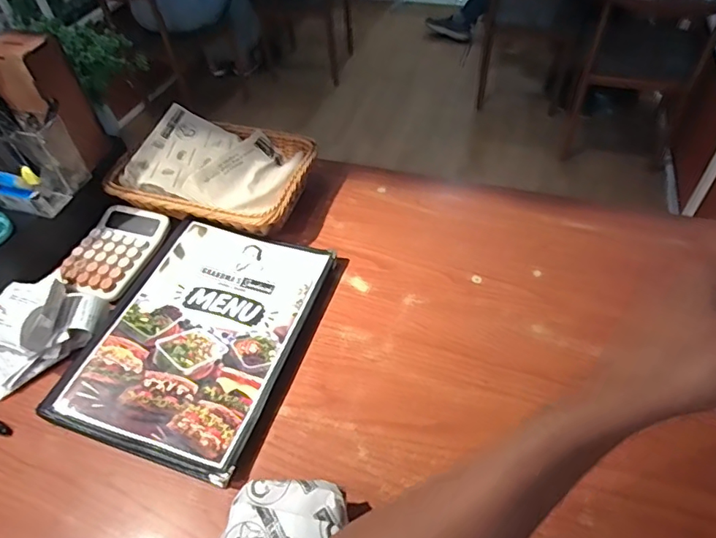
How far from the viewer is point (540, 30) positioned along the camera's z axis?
224.1 cm

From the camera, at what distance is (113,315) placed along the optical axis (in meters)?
0.647

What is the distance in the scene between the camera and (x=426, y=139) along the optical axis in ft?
7.701

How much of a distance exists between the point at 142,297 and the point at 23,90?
0.294m

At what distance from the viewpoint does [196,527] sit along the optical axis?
50.3cm

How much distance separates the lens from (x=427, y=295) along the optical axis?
26.14 inches

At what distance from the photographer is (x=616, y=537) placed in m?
0.466

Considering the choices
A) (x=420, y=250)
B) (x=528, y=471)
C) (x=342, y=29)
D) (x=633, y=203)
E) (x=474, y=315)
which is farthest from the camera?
(x=342, y=29)

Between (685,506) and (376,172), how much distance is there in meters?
0.598

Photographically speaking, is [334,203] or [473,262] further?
[334,203]

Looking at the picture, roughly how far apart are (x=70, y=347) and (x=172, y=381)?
0.145 m

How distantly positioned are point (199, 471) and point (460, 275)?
1.284 ft

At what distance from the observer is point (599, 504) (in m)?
0.482

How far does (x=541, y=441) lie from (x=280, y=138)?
25.84 inches

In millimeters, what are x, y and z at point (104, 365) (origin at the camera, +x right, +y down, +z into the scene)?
(-294, 112, 599)

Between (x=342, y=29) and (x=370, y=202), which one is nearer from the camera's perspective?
(x=370, y=202)

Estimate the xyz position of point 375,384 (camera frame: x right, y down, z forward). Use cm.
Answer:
(2.1, 13.2, 59.1)

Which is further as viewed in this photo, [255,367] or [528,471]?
[255,367]

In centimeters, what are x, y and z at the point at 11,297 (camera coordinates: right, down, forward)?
(-40.5, 3.4, 60.3)

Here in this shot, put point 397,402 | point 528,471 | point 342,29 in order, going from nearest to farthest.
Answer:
point 528,471 < point 397,402 < point 342,29

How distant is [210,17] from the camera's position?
2.435m

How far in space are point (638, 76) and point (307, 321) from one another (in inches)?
80.31

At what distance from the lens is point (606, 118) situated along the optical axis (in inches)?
94.34
